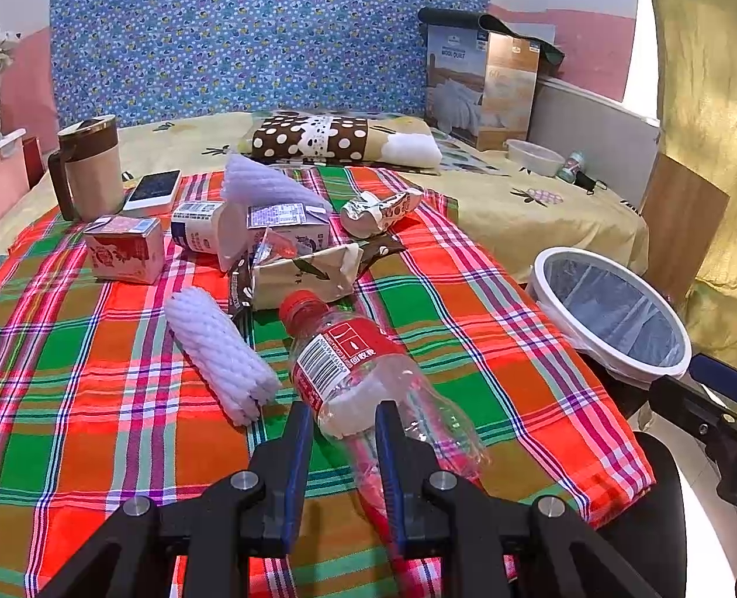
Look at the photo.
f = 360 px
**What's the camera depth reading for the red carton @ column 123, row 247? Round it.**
about 26 cm

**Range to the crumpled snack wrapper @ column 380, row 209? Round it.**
about 36 cm

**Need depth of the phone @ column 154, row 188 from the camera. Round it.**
about 43 cm

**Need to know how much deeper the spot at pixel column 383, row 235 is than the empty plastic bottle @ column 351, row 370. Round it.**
about 21 cm

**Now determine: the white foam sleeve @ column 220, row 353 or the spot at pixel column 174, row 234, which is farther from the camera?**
the spot at pixel column 174, row 234

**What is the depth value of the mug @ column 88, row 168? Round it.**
about 33 cm

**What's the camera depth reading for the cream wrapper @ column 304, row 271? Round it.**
about 26 cm

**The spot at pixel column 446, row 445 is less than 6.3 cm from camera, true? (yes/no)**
no

